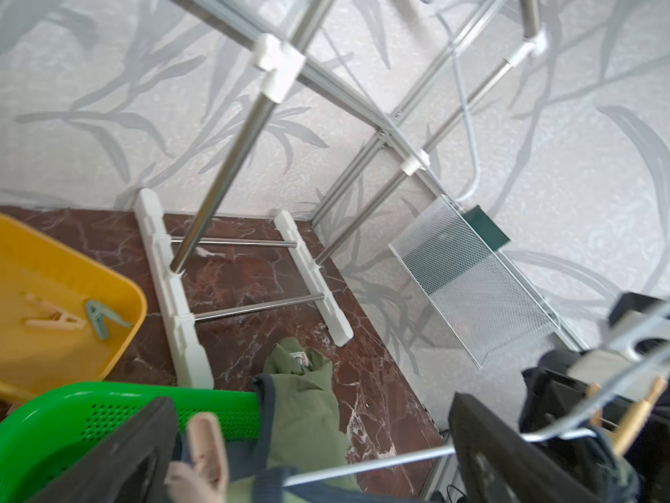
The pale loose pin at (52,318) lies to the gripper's left.
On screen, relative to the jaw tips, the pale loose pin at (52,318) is higher.
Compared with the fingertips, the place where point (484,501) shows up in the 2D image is lower.
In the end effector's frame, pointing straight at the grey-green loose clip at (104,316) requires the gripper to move down.
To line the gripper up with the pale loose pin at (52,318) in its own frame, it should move 13.5 inches left and 6.1 inches down.
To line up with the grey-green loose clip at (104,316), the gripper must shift left.
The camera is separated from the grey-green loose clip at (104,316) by 15.9 inches.
